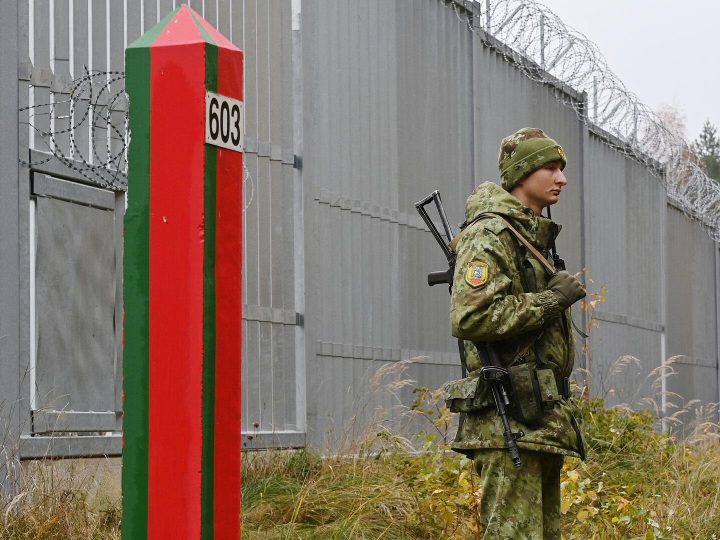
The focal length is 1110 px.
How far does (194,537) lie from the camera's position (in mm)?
1625

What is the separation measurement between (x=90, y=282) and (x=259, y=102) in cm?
203

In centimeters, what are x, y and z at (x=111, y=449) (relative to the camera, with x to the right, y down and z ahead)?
(-125, 91, 557)

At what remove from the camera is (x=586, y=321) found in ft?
39.8

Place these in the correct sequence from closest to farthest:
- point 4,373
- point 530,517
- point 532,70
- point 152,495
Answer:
point 152,495
point 530,517
point 4,373
point 532,70

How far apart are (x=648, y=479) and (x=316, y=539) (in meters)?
3.16

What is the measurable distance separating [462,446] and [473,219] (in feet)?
2.53

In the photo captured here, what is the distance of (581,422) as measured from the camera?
392cm

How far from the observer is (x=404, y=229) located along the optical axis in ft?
28.3

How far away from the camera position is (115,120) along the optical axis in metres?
5.77

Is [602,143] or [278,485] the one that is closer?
[278,485]

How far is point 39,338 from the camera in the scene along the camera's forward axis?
203 inches

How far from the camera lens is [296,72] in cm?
739

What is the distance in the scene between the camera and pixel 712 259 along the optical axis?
17.5 metres

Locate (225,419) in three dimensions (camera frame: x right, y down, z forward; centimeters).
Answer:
(-20, 23, 168)

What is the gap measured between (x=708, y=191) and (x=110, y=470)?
1290 centimetres

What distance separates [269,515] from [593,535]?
151 centimetres

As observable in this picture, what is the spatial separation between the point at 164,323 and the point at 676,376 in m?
14.3

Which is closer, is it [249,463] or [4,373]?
[4,373]

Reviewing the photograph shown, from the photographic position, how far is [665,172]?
14961 mm

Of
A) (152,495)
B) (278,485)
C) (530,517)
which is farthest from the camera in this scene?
(278,485)

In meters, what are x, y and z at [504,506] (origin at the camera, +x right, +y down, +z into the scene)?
(0.47, 0.76, 3.61)
